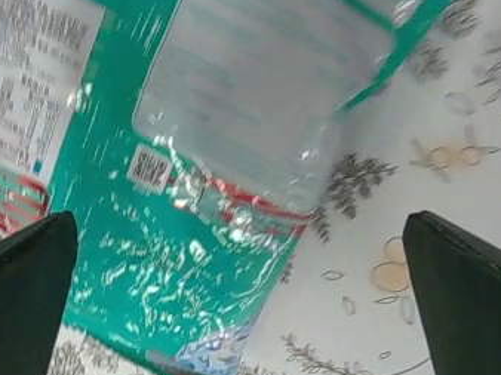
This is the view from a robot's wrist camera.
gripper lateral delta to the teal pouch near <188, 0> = left 1.4 cm
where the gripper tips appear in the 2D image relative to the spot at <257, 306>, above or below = above
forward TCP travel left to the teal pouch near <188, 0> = 5.1 cm
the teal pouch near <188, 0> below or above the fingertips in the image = above
